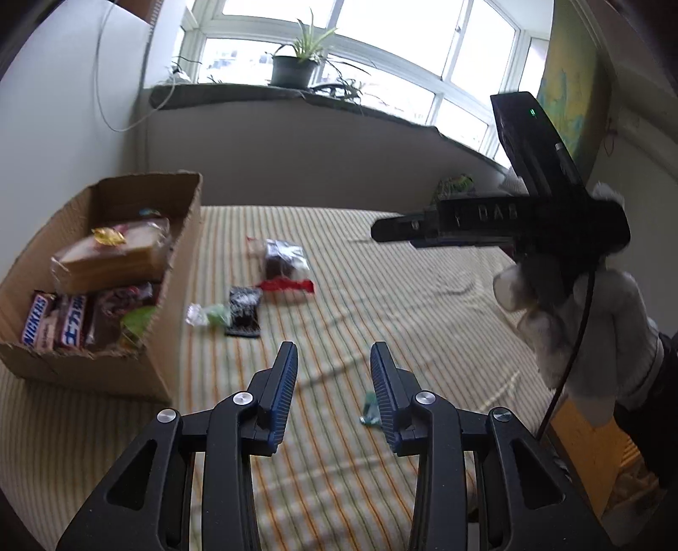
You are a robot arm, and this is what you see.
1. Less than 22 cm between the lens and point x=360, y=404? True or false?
True.
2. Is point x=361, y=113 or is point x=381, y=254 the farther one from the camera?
Point x=361, y=113.
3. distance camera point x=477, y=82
135.9 cm.
